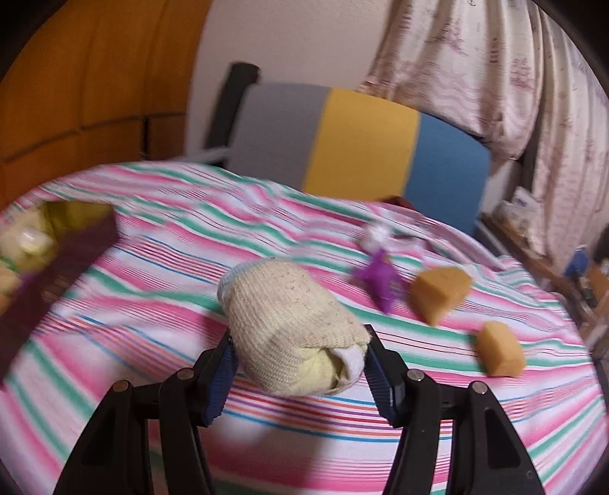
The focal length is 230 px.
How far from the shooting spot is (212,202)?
13.16 inches

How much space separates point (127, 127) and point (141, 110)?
4.84 inches

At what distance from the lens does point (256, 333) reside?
0.287 ft

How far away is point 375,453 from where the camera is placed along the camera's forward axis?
0.113 m

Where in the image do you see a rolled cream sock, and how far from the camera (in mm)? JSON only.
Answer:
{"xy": [293, 328], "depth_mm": 86}

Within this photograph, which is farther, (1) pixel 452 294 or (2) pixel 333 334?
(1) pixel 452 294

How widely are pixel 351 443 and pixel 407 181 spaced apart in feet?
2.943

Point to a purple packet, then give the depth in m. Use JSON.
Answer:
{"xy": [378, 280], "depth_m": 0.228}

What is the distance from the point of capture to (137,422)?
5.1cm

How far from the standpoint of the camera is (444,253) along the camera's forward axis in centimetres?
40.0

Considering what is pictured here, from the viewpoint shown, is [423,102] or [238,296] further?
[423,102]

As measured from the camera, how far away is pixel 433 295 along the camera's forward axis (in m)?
0.221

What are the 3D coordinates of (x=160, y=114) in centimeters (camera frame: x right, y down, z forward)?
(-74.9, -82.2, 89.9)

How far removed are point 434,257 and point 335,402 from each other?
1.088 ft

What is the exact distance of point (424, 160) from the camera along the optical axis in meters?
0.752

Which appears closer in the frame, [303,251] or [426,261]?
[303,251]

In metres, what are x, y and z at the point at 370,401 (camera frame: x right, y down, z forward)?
(0.054, 0.102, 0.149)

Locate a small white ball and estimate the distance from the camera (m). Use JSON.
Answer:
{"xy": [375, 234], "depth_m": 0.320}

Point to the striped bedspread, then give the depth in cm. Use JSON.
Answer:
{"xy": [152, 274], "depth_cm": 21.4}

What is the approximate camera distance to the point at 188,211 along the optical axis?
0.338 meters

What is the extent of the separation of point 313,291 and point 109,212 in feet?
0.891
